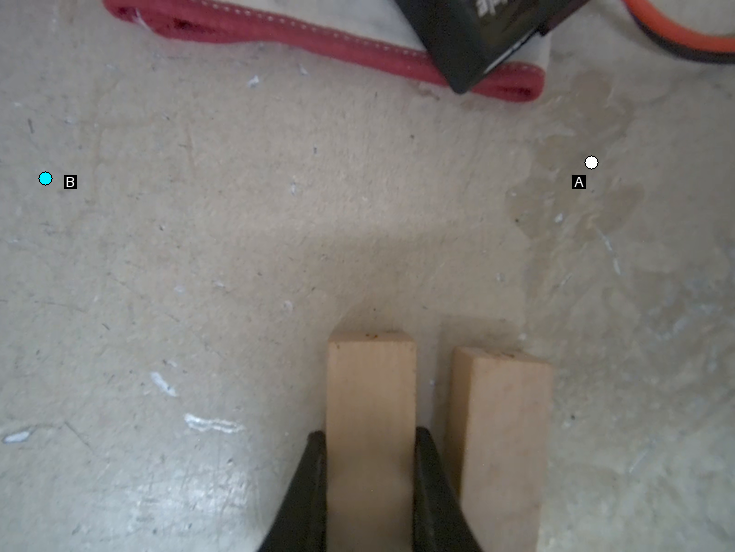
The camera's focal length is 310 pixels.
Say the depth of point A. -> Point A lies at roughly 10.7 cm from the camera.
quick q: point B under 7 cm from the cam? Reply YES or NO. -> NO
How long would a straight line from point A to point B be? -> Point B lies at a distance from point A of about 17.3 cm.
